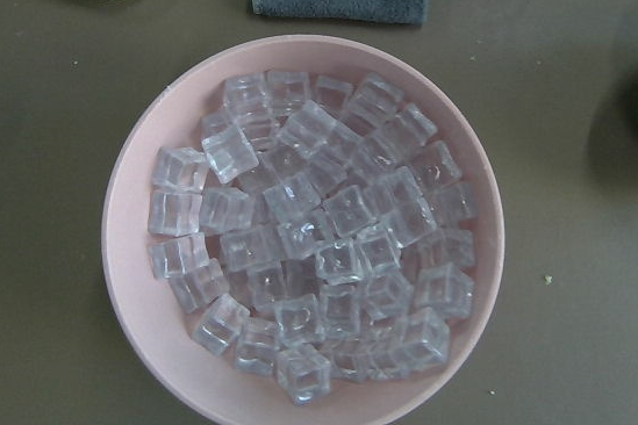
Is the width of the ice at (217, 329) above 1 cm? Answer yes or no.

Yes

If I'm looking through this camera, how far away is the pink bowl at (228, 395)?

Around 11.0 in

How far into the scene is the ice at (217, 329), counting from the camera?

Around 11.9 in

